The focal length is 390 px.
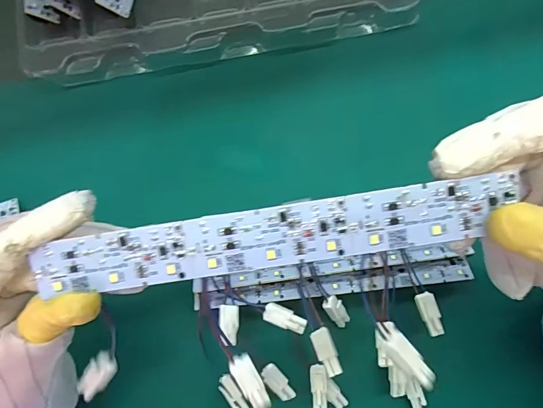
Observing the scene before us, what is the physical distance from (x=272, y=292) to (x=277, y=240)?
126 millimetres

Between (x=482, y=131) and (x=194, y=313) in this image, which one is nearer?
(x=482, y=131)

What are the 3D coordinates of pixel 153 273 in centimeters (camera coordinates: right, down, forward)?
(-4.7, 2.8, 15.6)

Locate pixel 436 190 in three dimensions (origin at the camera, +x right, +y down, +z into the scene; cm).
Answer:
(6.3, -0.5, 14.8)

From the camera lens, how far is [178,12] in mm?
321

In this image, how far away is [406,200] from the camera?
14.8 centimetres

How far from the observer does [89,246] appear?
0.509ft

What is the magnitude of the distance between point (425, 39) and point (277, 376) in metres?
0.286

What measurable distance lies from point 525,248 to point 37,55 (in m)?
0.353

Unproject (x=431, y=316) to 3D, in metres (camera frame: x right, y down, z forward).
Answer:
(0.101, 0.071, 0.247)

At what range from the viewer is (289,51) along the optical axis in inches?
12.36

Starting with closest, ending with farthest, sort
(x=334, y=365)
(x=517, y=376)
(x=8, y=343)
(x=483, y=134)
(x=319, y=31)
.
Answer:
(x=483, y=134)
(x=8, y=343)
(x=334, y=365)
(x=517, y=376)
(x=319, y=31)

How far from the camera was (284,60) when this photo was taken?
12.51 inches

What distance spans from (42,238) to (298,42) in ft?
0.776

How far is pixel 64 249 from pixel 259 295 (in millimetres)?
143

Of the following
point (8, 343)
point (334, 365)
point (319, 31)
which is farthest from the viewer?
point (319, 31)

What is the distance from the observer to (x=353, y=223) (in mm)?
151

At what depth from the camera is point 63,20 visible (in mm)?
321

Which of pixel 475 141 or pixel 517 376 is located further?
pixel 517 376

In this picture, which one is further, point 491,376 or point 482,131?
point 491,376

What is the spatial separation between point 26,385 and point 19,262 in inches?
2.30

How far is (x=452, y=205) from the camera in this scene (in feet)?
0.488

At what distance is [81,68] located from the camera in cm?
29.9
